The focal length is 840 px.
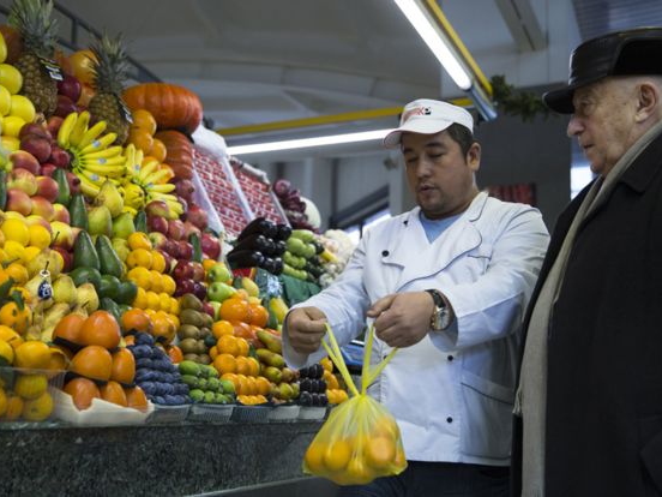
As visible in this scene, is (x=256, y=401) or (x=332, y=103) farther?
(x=332, y=103)

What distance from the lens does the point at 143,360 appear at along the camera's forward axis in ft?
8.90

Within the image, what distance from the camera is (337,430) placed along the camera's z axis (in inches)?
78.6

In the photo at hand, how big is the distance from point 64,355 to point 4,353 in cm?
20

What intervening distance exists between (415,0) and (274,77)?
26.2 ft

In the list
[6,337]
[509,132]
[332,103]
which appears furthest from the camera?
[332,103]

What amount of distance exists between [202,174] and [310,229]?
1.12 metres

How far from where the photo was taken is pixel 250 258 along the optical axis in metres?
4.53

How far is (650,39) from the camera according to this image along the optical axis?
6.08 ft

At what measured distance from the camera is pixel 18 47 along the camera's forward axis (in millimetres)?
3689

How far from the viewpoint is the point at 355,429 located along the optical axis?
1981mm

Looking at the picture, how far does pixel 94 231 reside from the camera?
340 centimetres

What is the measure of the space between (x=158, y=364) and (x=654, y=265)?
1.68 metres

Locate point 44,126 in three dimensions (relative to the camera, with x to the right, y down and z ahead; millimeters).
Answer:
(-1209, -515, 3538)

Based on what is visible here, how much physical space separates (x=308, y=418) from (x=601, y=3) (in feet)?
23.7

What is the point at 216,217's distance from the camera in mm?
4815

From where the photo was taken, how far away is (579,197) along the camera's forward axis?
2.11m

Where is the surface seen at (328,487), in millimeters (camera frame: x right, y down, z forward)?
(-13, 1007, 3523)

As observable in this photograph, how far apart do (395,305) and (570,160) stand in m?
7.60

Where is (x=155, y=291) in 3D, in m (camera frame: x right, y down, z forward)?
(-0.72, 0.17, 3.44)

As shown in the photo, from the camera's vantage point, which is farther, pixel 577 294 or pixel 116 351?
pixel 116 351

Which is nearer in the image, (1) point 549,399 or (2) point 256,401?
(1) point 549,399

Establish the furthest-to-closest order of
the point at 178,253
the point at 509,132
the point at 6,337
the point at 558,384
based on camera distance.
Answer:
the point at 509,132
the point at 178,253
the point at 6,337
the point at 558,384
